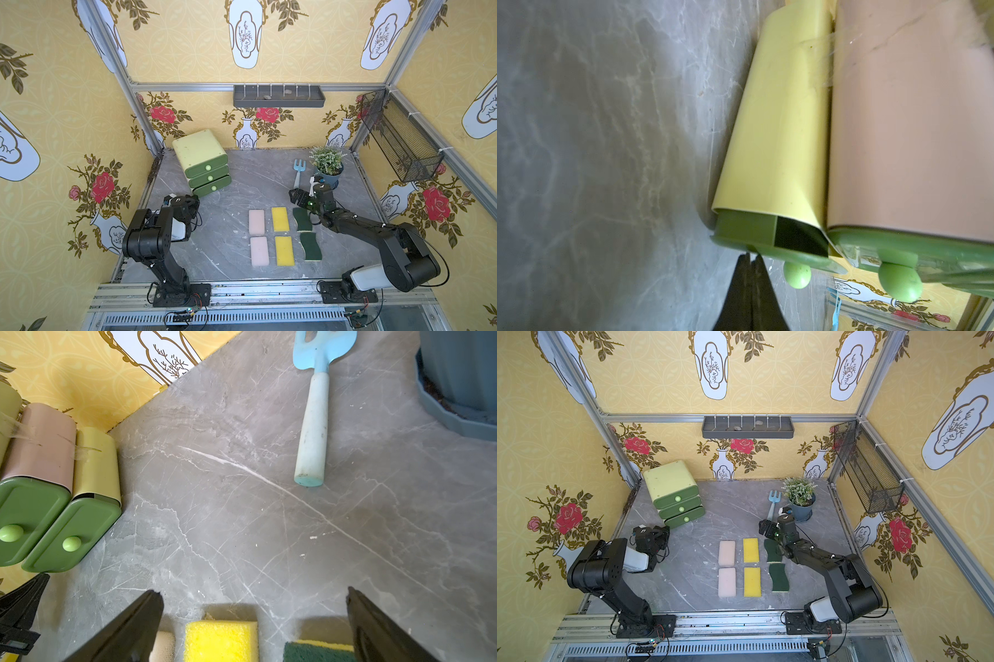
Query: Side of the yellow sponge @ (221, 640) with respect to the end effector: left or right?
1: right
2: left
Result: 2
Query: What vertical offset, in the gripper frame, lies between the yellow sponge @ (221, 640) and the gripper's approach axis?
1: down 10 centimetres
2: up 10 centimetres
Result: 1
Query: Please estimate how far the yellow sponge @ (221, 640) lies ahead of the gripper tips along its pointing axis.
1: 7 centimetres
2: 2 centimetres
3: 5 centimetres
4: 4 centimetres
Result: 4
